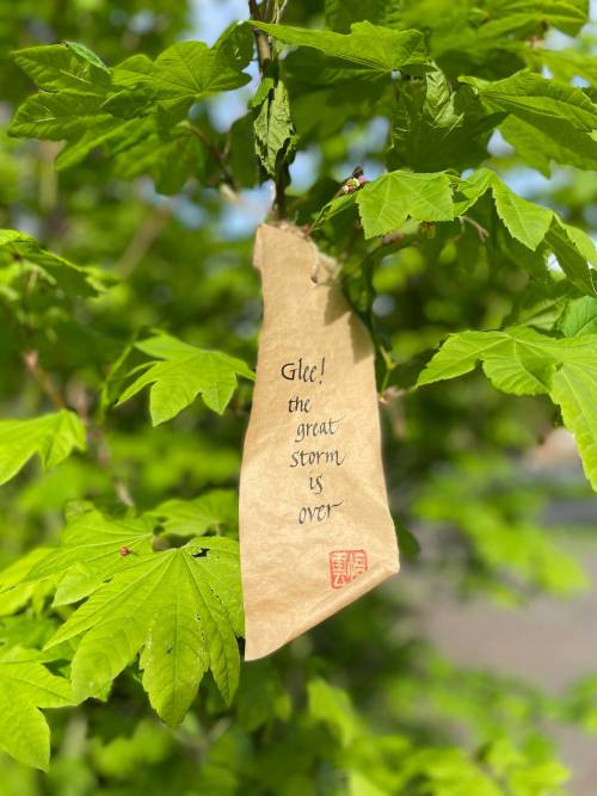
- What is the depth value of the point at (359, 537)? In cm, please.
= 49.6
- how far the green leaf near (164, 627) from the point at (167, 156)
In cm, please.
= 26.8
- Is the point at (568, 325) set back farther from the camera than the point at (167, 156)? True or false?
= false
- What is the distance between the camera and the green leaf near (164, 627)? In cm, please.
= 48.1
